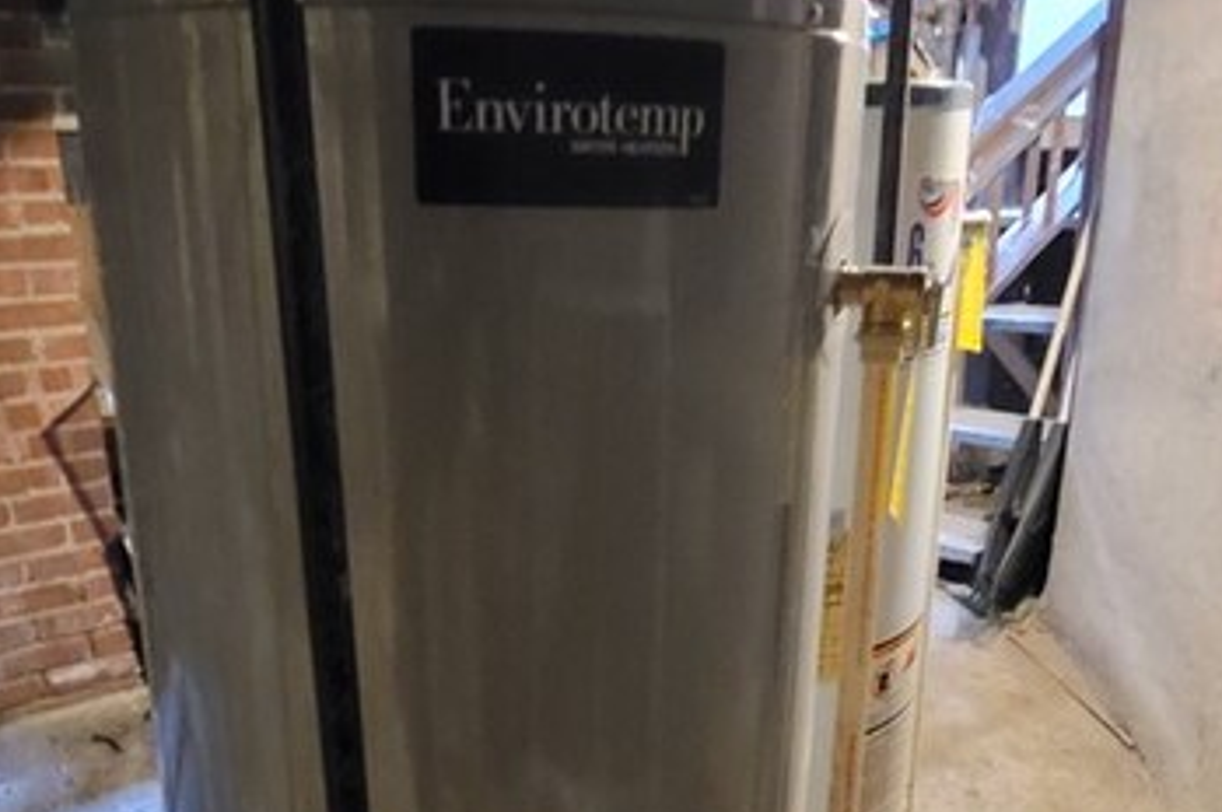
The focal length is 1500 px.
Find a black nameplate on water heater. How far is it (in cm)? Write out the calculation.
Pixel: (568, 117)
Endpoints: (418, 110), (723, 124)
Apparent size = √((723 - 418)² + (124 - 110)²) = 305 px
True size ≈ 16.9 cm
Distance from the camera = focal length · true size / apparent size = 1500 · 16.9 / 305 = 83.1 cm
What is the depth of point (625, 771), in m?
0.994
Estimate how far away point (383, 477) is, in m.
0.884
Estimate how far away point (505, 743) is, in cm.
95.0
